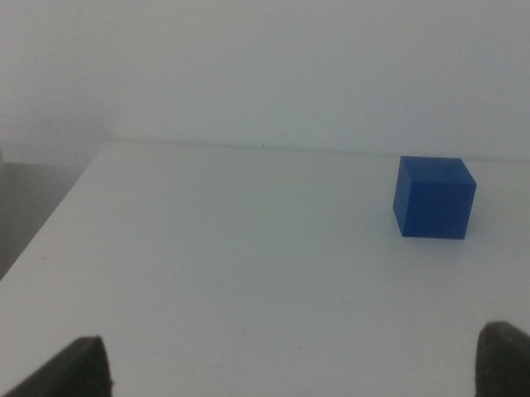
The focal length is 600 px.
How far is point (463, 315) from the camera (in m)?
0.40
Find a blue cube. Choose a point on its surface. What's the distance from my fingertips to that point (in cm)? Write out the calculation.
Where the fingertips would meet: pixel (304, 366), depth ≈ 11.9 cm
Blue cube: pixel (436, 185), depth ≈ 46.1 cm
Forward = object depth - fingertip depth = 46.1 - 11.9 = 34.2 cm
Right of the fingertips ≈ 11.2 cm
Down from the fingertips ≈ -5.7 cm
Total distance = √(forward² + right² + down²) = √(34.2² + 11.2² + (-5.7)²) = 36.4 cm
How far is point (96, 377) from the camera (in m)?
0.11
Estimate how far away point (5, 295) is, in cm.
41.0
